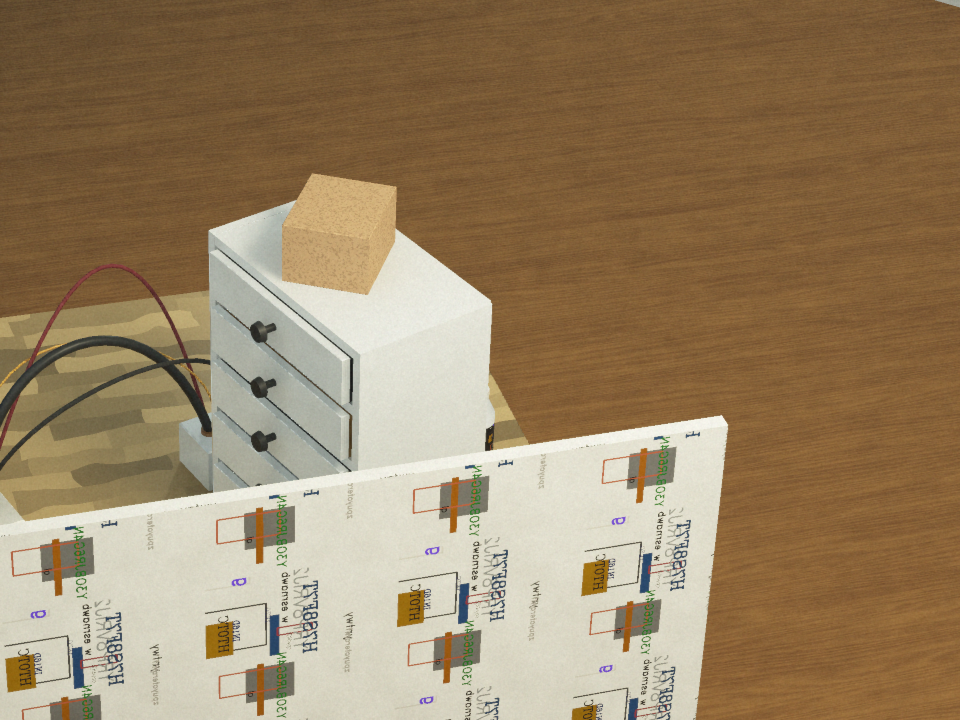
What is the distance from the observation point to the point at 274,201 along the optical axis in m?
5.963

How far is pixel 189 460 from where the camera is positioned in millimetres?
3862

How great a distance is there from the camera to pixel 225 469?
3.745m

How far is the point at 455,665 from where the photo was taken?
3291 mm

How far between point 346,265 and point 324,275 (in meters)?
0.034

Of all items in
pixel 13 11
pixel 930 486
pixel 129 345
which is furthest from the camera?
pixel 13 11

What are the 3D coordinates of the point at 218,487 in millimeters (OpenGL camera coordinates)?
(-350, -171, -3765)

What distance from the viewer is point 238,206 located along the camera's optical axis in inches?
233.88

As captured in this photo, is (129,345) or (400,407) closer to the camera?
(400,407)

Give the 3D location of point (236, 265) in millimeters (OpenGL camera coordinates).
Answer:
(-307, 119, -3540)

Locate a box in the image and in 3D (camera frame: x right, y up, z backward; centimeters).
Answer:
(339,234), at (-17.1, 15.3, -342.6)

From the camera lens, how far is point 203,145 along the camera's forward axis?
614.5cm

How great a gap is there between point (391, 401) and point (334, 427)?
0.257 feet

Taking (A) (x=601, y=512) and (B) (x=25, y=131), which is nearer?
(A) (x=601, y=512)

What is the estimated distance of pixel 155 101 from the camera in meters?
6.297

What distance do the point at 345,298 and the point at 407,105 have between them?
2912 millimetres

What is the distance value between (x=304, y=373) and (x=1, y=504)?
0.494 m

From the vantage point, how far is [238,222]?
3593mm
